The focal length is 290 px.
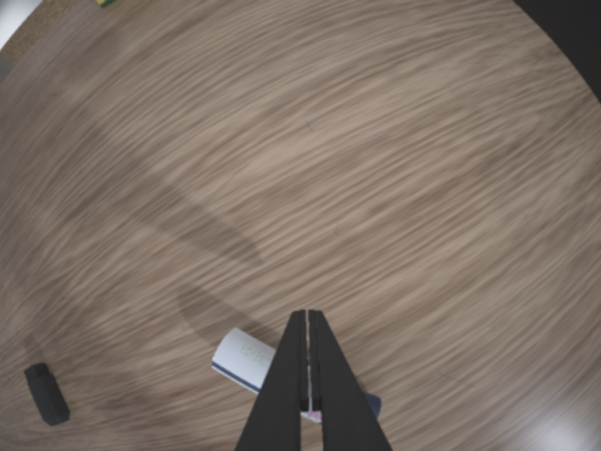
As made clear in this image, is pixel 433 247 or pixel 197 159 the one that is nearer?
pixel 433 247

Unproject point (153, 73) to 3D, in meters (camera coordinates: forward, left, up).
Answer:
(0.159, 0.101, 0.104)

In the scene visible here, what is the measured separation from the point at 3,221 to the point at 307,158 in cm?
29.7

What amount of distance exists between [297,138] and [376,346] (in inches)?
4.06

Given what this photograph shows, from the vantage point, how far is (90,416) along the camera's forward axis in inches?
5.06

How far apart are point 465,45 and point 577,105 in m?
0.090

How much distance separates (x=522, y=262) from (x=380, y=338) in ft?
0.263

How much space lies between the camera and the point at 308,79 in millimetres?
140

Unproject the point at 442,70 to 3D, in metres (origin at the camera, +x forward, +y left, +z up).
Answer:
(0.130, -0.079, 0.087)

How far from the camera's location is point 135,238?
14.0 centimetres

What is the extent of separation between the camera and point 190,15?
0.165m

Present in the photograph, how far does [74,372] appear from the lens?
0.135 meters

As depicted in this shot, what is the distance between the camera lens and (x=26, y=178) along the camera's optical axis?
170 mm

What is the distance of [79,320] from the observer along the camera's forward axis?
0.139m

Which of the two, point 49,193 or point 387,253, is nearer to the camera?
point 387,253

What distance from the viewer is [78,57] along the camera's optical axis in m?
0.186

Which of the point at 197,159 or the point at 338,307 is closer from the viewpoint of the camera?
the point at 338,307
